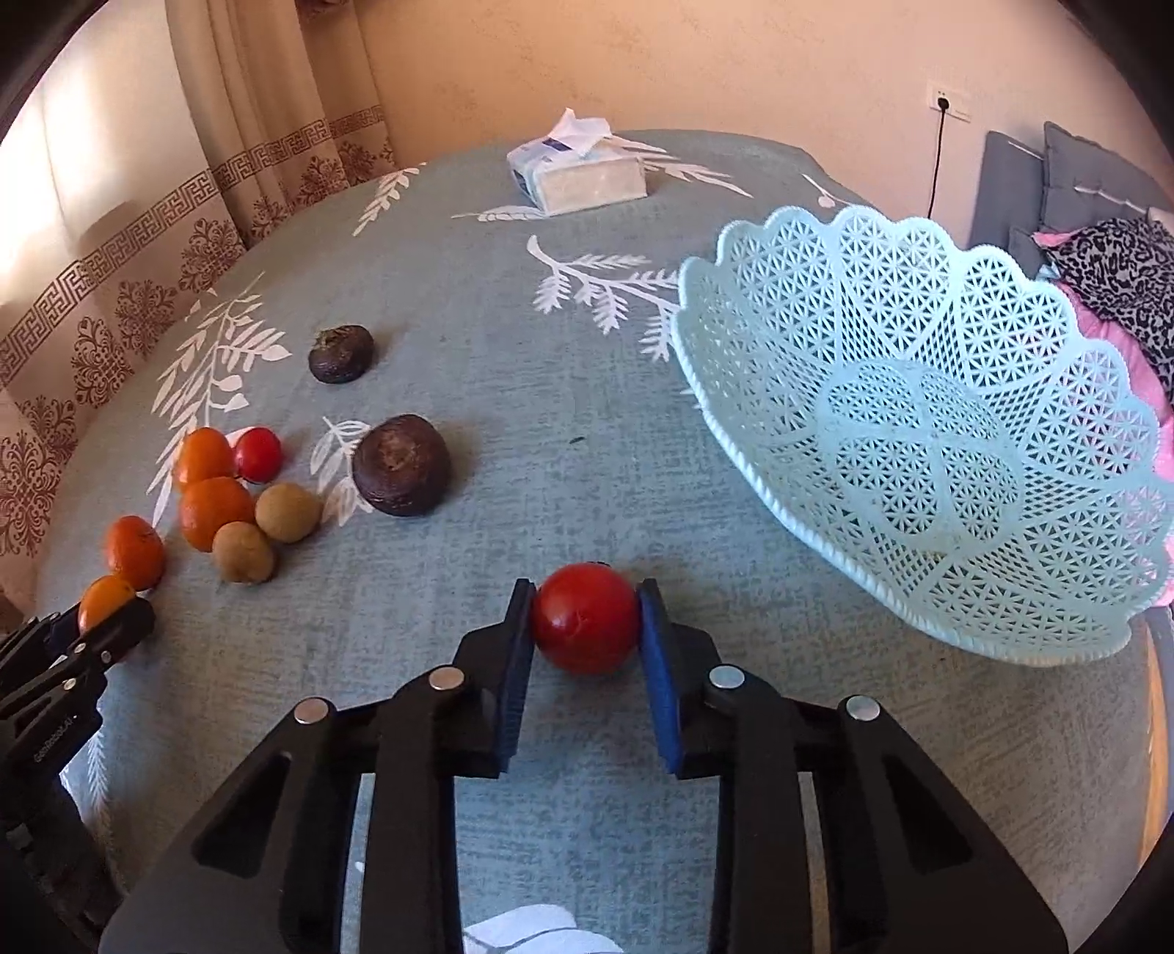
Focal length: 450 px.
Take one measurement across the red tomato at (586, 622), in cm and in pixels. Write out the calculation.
Actual size ~ 2.8 cm
Endpoints: (586, 563), (586, 674)
Apparent size = 674 - 563 = 111 px
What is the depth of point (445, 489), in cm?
16.7
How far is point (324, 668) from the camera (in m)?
0.12
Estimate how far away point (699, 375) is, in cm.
11.8
